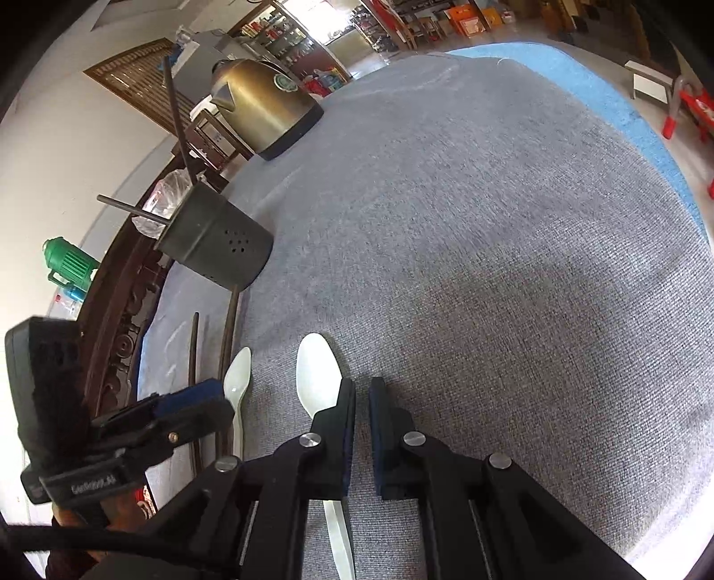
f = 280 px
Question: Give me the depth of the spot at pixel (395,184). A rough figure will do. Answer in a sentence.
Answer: I'd estimate 7 inches.

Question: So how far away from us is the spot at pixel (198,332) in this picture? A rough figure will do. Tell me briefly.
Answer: Estimated at 11 inches.

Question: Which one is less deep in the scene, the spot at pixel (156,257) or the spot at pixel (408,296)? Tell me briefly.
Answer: Should be the spot at pixel (408,296).

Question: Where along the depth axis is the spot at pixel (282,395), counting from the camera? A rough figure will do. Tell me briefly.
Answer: Approximately 6 inches.

